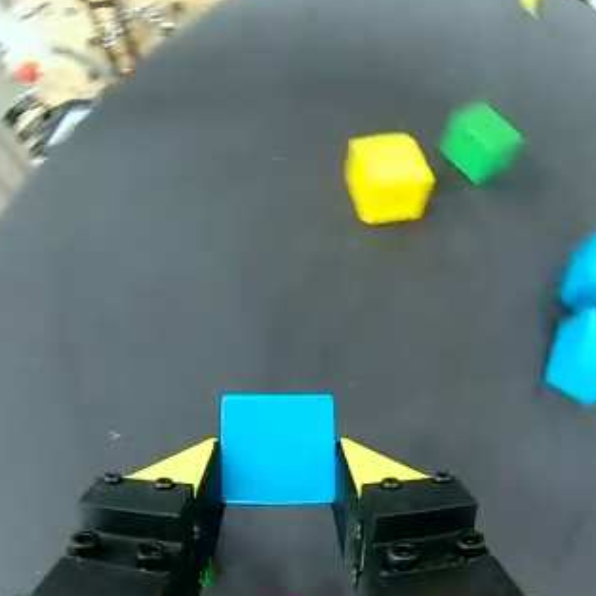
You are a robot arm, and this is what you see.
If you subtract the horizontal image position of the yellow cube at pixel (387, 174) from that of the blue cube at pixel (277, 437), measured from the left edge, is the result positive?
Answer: no
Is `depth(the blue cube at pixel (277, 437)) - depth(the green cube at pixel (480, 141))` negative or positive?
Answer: negative
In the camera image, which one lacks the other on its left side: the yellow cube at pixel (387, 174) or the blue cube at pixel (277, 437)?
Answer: the blue cube
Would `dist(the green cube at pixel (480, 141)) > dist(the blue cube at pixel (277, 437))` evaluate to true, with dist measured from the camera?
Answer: yes
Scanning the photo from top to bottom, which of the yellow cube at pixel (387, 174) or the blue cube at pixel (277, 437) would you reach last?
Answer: the blue cube
